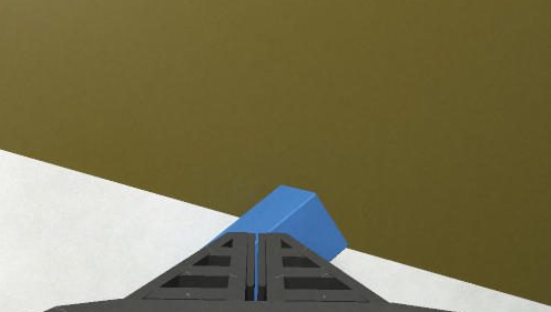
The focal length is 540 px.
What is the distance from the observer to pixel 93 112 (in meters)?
0.187

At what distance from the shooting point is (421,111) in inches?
9.49

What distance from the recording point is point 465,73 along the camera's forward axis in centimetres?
25.0

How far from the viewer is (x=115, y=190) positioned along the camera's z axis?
191 millimetres

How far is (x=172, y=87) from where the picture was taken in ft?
0.648

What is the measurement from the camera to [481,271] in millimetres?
259

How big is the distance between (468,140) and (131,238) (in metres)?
0.157

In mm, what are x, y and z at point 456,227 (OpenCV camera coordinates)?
(83, 33, 251)

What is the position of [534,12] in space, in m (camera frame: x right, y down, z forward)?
(0.124, -0.068, 0.264)

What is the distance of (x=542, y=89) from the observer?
0.880 feet

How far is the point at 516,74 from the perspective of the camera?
0.261m

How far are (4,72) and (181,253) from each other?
88mm

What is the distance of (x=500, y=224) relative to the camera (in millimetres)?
262

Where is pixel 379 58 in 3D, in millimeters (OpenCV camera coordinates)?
(44, -41, 232)
